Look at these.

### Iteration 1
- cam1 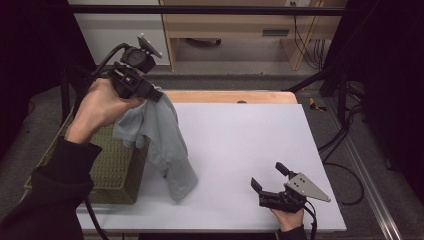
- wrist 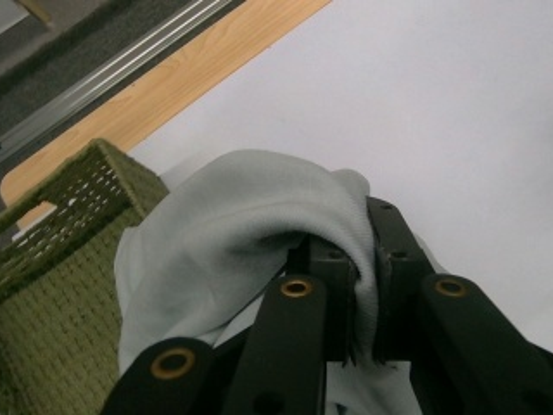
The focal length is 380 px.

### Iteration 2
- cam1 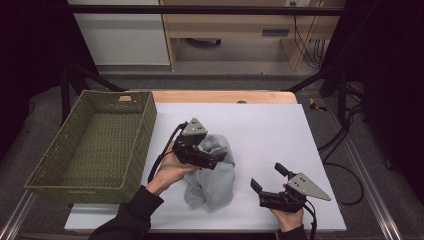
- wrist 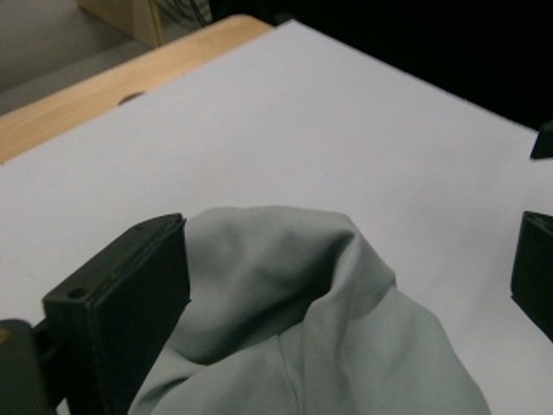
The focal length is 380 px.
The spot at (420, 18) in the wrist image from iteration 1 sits 47 cm from the camera.
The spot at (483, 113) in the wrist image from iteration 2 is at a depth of 41 cm.
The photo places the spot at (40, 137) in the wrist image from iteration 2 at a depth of 40 cm.
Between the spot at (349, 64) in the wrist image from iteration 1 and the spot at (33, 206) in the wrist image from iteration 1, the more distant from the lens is the spot at (349, 64) in the wrist image from iteration 1.
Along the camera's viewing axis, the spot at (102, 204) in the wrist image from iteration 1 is 44 cm out.
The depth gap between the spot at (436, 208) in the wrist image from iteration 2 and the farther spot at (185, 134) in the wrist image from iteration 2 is 6 cm.
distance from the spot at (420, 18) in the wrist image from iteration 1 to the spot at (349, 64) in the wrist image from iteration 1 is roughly 11 cm
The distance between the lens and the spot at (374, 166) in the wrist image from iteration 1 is 43 cm.
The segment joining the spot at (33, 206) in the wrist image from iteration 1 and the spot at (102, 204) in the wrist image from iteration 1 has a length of 7 cm.
